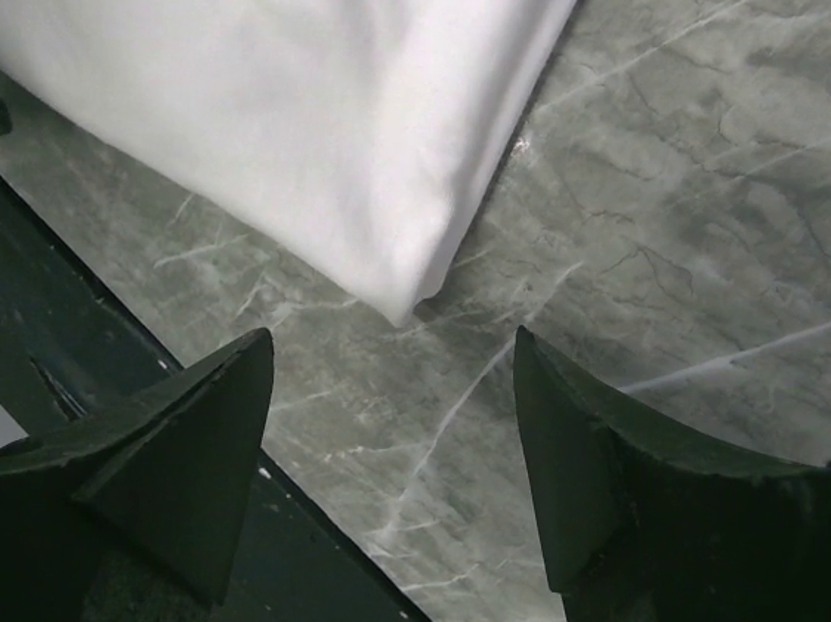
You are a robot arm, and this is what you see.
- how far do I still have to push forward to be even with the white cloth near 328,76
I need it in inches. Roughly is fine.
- About 2 in
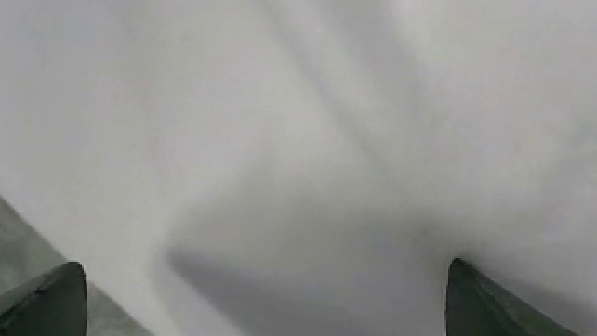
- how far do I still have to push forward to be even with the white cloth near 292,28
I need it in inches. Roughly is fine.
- About 2 in
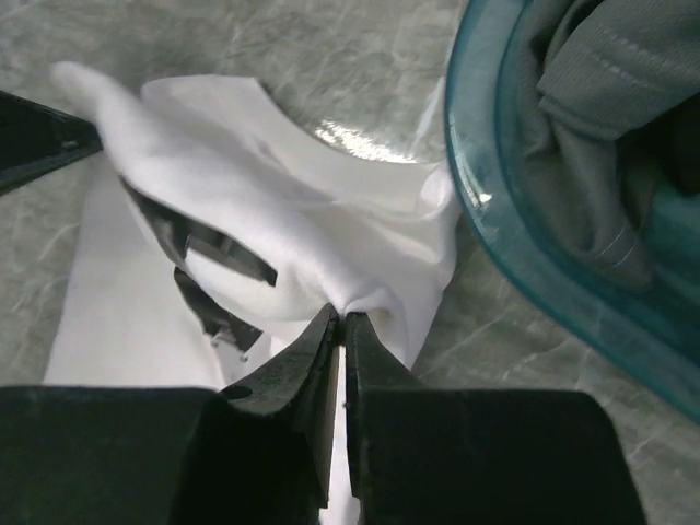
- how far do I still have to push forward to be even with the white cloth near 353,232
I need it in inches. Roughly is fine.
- About 3 in
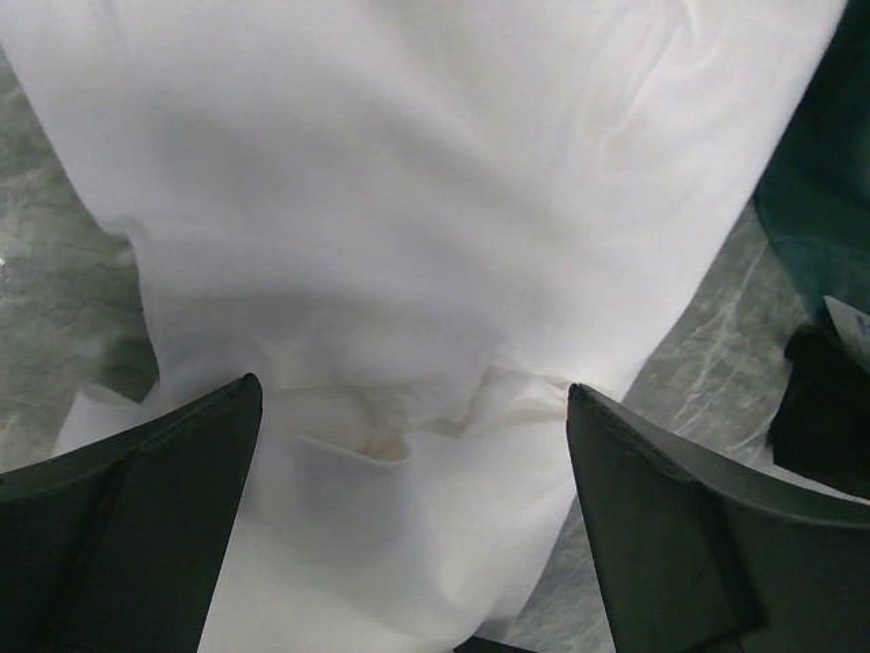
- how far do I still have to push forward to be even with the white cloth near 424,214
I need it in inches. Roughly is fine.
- About 2 in
